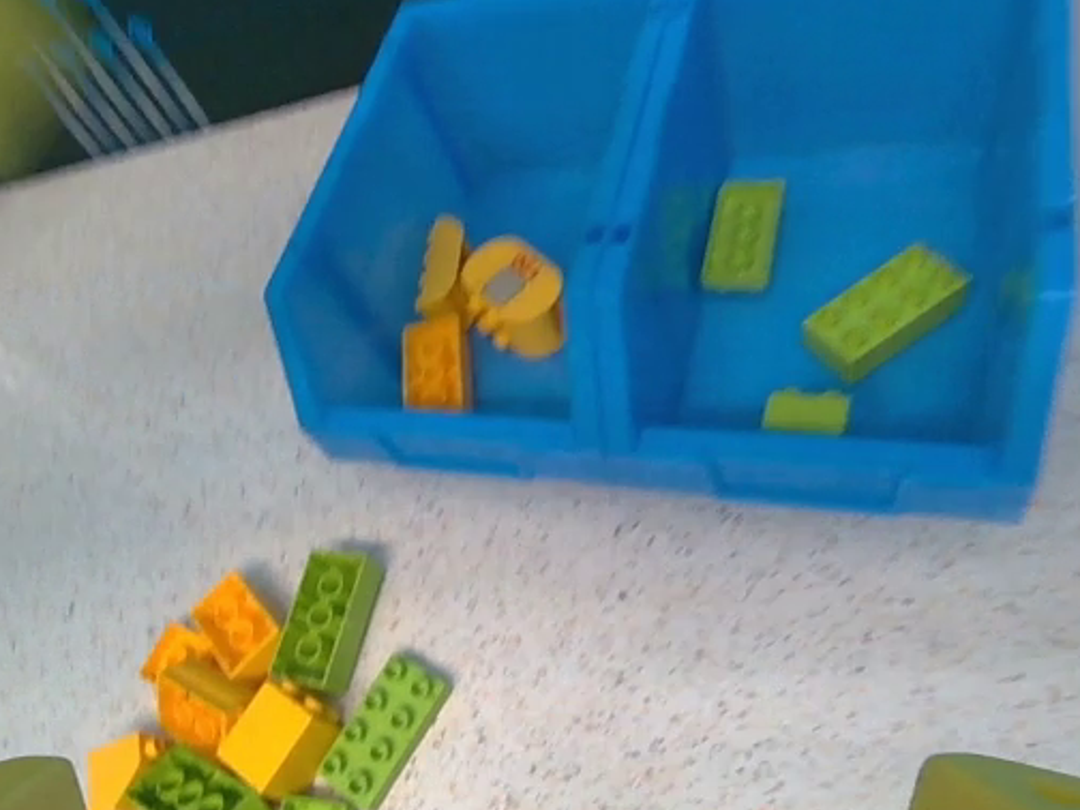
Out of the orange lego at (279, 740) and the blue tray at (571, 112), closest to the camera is the orange lego.
